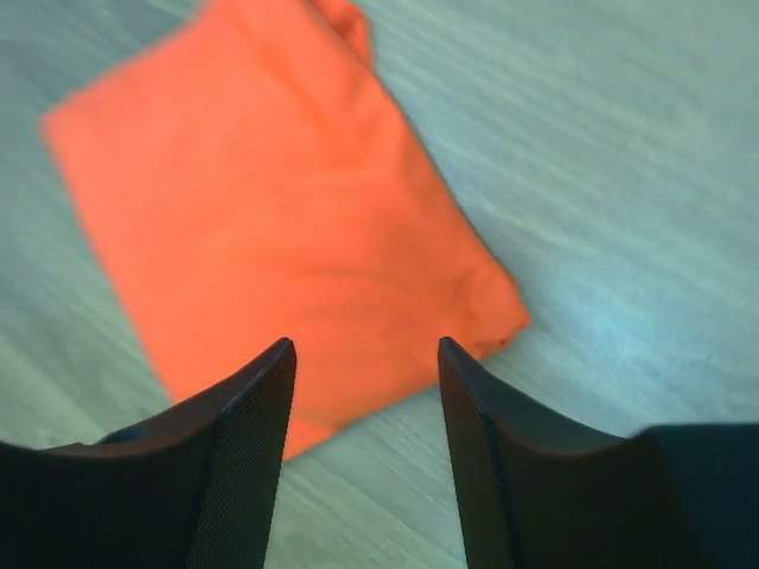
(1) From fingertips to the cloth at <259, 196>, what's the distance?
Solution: 15.2 centimetres
